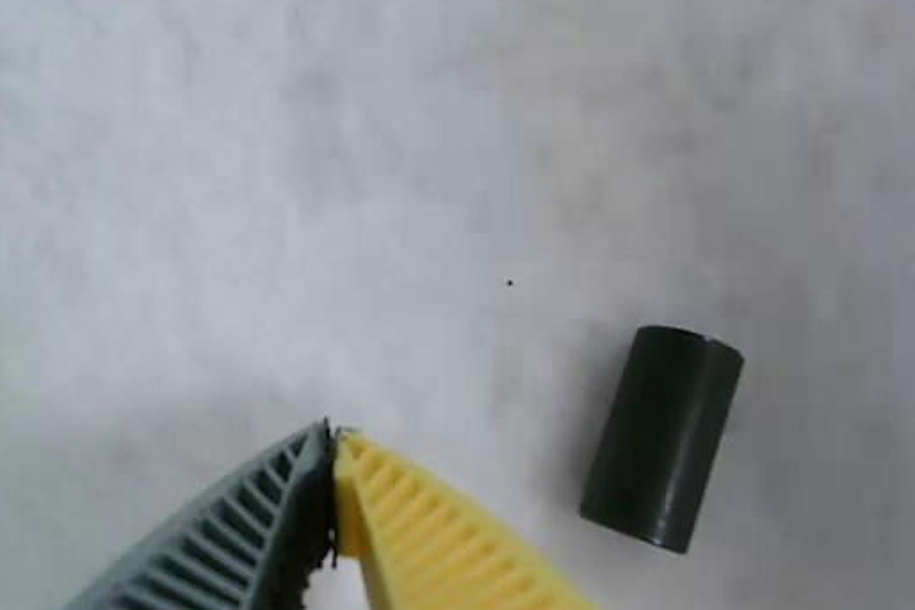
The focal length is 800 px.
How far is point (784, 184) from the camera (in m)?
0.149
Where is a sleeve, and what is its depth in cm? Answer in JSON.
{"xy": [663, 438], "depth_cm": 12.8}
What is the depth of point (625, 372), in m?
0.136
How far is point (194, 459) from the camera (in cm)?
14.1
